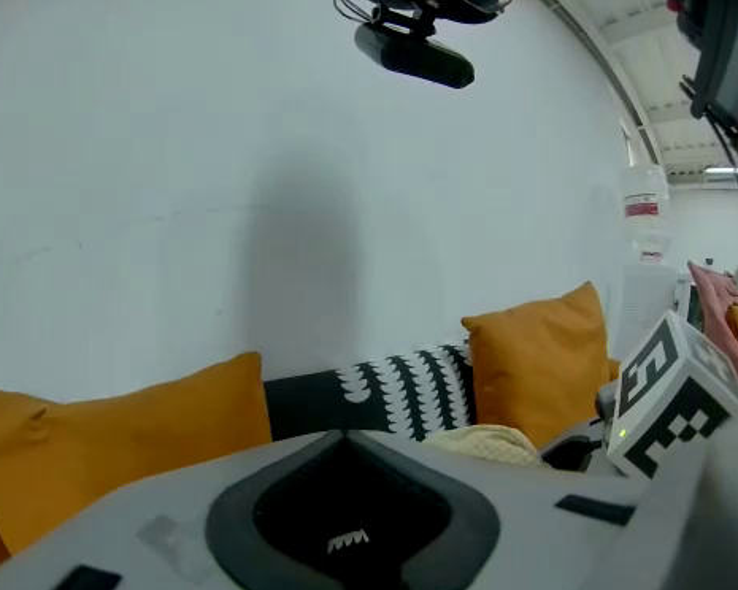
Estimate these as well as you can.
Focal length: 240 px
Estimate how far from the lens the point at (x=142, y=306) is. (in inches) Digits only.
10

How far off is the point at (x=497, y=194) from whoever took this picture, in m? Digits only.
0.56

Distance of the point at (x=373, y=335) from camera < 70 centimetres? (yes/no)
yes

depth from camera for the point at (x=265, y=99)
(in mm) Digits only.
322

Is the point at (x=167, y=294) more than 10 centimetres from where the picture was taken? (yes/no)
yes

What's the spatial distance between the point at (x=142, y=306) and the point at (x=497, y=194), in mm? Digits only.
777

